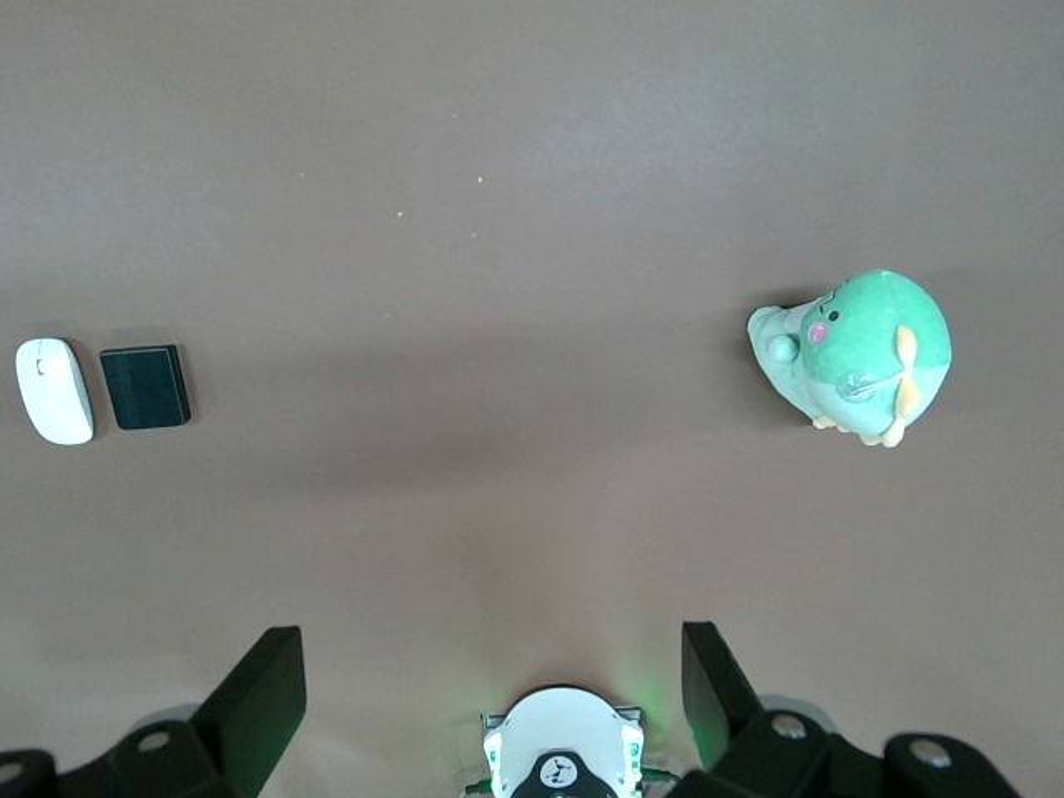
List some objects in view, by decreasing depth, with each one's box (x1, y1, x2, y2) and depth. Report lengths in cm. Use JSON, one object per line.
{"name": "white computer mouse", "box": [17, 339, 93, 446], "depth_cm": 65.0}
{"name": "black square box", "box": [100, 346, 191, 431], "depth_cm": 64.9}
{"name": "turquoise plush toy", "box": [748, 271, 953, 447], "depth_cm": 46.1}

